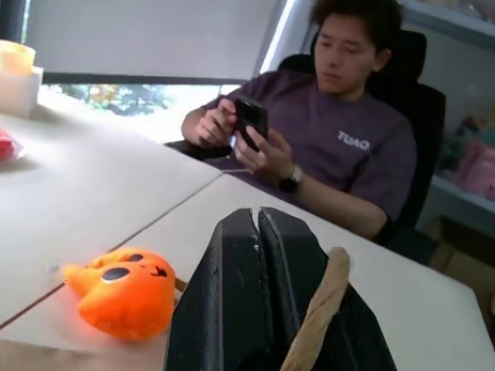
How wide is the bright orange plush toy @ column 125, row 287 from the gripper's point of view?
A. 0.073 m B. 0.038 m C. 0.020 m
A
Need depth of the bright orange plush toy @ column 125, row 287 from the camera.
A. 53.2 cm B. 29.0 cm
B
